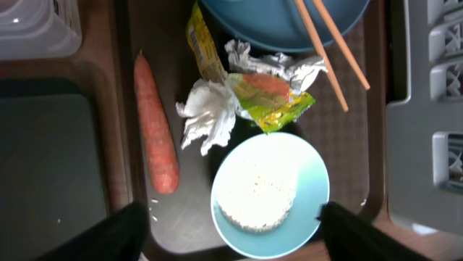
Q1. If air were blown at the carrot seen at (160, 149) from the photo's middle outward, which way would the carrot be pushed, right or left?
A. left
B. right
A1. A

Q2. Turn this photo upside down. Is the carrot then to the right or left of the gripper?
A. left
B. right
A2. B

